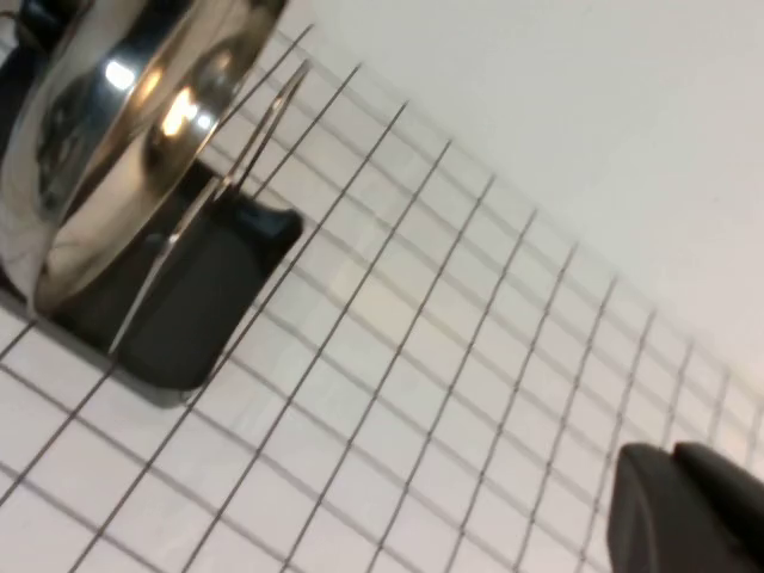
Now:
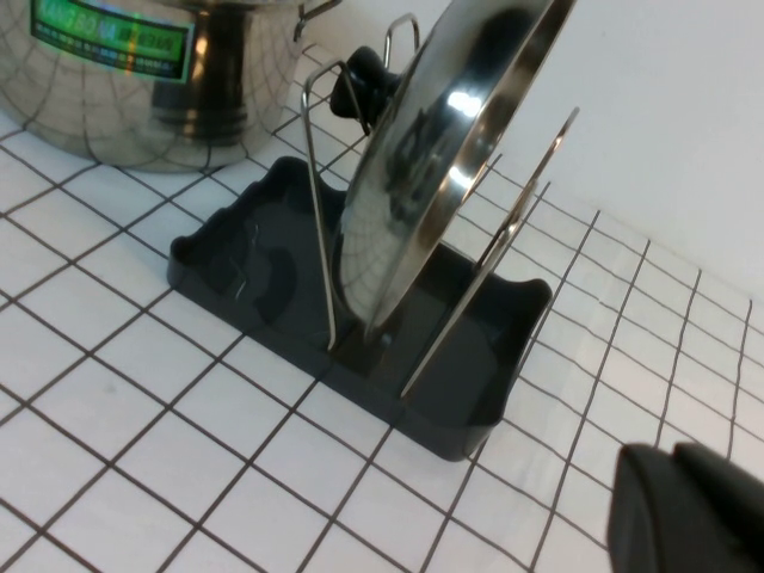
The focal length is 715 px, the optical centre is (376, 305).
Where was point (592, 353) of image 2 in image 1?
[348, 280]
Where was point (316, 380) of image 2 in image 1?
[29, 326]
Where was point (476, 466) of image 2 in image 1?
[192, 411]
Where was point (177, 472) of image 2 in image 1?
out of view
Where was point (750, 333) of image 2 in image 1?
[520, 249]
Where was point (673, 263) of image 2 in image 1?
[467, 170]
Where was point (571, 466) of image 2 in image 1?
[291, 405]
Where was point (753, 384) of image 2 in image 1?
[505, 307]
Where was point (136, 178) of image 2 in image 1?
out of view
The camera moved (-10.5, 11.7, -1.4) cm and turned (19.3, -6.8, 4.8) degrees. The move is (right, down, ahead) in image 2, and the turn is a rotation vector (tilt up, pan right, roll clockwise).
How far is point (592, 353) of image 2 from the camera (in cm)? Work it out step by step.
Same point in image 1: (348, 280)
Lens distortion: small
Without the rotation = (348, 280) rotated by (-19.3, 6.8, -4.8) degrees = (443, 527)
Disparity in y = 527 - 353 = 174 px
Pixels from centre = 527 - 305 = 222 px
Depth = (focal length * move down - pixels from centre * move ahead) / disparity = (715 * 11.7 - 222 * (-1.4)) / 174 = (8365.5 - (-310.8)) / 174 = 8676.3 / 174 = 49.9 cm
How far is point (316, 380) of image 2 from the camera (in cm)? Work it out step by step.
Same point in image 1: (29, 326)
Lens distortion: small
Without the rotation = (29, 326) rotated by (-19.3, 6.8, -4.8) degrees = (121, 599)
Disparity in y = 599 - 380 = 219 px
Pixels from centre = 599 - 305 = 294 px
Depth = (focal length * move down - pixels from centre * move ahead) / disparity = (715 * 11.7 - 294 * (-1.4)) / 219 = (8365.5 - (-411.6)) / 219 = 8777.1 / 219 = 40.1 cm
